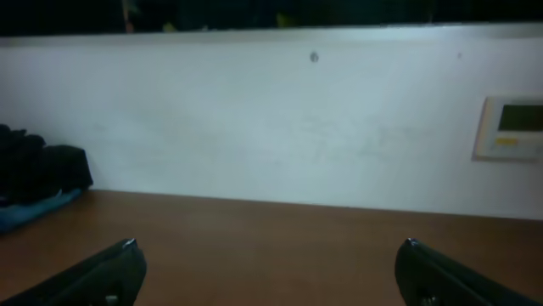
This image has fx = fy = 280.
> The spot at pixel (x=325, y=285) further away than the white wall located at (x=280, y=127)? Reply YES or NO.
NO.
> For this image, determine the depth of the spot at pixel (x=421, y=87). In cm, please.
Approximately 55.7 centimetres.
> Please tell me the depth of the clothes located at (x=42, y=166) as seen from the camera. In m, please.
Approximately 0.615 metres.
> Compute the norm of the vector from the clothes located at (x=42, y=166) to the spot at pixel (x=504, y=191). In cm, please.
Approximately 102.1 centimetres.
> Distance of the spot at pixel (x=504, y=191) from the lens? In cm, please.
Approximately 58.9 centimetres.
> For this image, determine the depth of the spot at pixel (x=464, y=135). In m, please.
Approximately 0.570 metres.
